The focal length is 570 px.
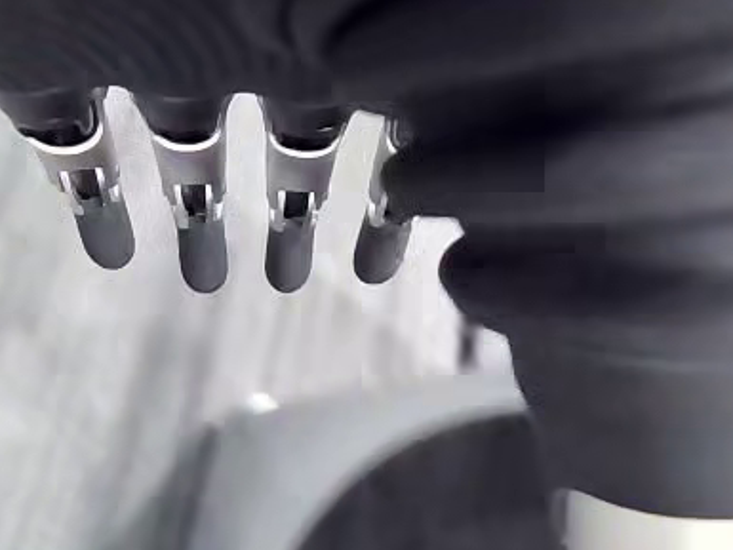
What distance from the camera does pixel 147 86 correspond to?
0.084 m

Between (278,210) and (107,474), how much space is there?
1.860 feet

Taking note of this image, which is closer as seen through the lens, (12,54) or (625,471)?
(12,54)

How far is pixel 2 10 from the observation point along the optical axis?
0.243ft

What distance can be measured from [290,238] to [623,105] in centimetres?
12.4

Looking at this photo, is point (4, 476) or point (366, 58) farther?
point (4, 476)

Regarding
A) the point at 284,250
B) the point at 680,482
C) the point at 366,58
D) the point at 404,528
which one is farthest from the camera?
the point at 404,528

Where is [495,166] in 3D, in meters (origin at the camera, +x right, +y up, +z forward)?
(0.015, 0.012, 0.071)

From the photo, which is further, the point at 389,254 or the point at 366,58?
the point at 389,254

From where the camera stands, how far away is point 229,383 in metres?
0.762

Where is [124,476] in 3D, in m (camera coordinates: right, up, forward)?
(-0.280, -0.232, 0.617)

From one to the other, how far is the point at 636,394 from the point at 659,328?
0.018 metres

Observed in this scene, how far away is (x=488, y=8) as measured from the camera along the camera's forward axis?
0.194 ft

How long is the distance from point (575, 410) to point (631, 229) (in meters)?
0.042

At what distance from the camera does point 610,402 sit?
0.102 metres

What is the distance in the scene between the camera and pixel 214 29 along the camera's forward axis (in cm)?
7.2

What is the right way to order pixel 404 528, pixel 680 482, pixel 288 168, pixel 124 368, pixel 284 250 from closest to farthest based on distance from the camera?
pixel 680 482 < pixel 288 168 < pixel 284 250 < pixel 404 528 < pixel 124 368

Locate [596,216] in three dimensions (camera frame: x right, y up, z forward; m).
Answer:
(0.027, 0.006, 0.071)

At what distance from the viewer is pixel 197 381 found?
2.372ft

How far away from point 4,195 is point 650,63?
687 millimetres

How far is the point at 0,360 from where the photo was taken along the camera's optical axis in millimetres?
555

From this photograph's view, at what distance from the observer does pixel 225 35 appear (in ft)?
0.238

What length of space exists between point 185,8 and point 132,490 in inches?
26.22
